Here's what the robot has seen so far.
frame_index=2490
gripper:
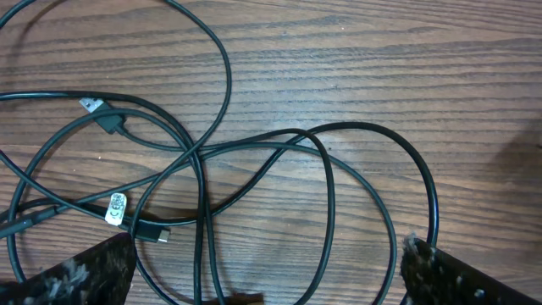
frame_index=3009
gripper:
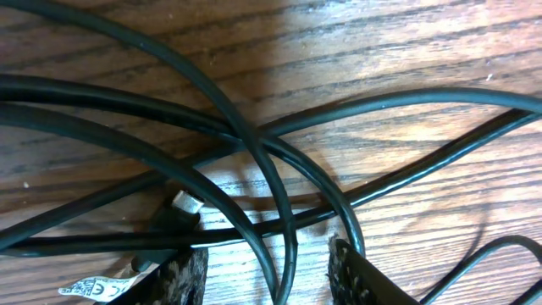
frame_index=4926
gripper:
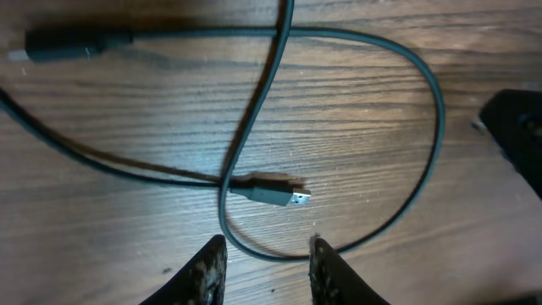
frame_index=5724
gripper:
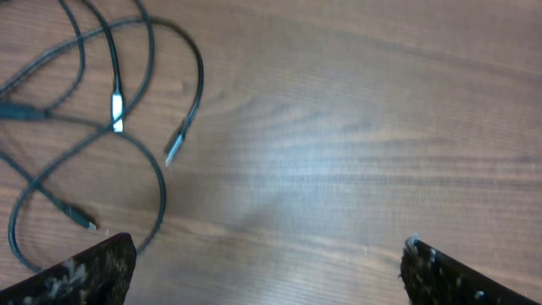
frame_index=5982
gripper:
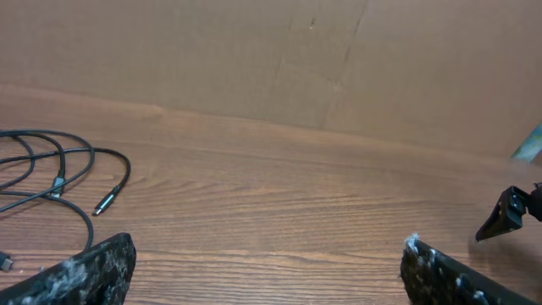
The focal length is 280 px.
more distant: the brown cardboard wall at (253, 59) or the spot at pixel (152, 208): The brown cardboard wall at (253, 59)
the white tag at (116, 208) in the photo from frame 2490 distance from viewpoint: 7.3 in
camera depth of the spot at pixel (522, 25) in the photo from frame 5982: 25.5 in
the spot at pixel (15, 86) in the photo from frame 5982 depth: 19.9 in
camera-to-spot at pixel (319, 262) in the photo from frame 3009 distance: 4.3 in
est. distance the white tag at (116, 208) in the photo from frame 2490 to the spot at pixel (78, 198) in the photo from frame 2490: 1.4 in
